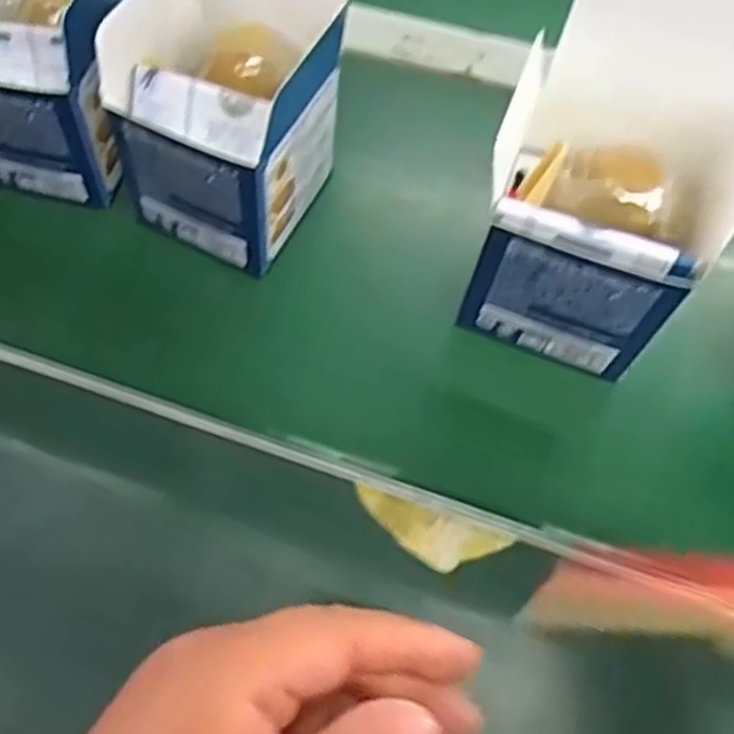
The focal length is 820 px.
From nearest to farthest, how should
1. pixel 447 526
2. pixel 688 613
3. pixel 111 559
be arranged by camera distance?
1. pixel 688 613
2. pixel 447 526
3. pixel 111 559

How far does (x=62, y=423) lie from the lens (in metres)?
0.44

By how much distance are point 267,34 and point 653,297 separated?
0.21m

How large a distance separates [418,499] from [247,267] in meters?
0.14

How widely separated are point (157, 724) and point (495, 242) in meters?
0.22

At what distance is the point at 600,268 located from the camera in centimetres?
34.3

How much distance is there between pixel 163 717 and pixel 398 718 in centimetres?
6.7

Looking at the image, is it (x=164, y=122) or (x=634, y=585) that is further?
(x=164, y=122)

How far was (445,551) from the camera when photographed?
0.37m

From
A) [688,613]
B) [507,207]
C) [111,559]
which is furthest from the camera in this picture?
[111,559]

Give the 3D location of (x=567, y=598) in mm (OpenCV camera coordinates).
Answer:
(58, 67, 263)

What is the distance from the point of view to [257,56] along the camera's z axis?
0.37 m

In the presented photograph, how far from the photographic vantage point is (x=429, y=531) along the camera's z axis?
0.37m

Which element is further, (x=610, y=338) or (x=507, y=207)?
(x=610, y=338)

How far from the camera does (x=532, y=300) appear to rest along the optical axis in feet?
1.24

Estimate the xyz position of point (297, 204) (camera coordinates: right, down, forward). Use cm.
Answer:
(-3.6, -8.4, 41.6)

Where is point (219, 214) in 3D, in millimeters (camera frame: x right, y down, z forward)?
(-72, -74, 388)

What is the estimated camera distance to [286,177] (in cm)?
38.3

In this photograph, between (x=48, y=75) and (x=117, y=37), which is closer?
(x=117, y=37)

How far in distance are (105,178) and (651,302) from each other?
0.27m

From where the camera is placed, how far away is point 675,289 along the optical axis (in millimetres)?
340

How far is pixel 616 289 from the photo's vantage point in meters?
0.35

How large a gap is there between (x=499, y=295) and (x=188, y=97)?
0.17 metres
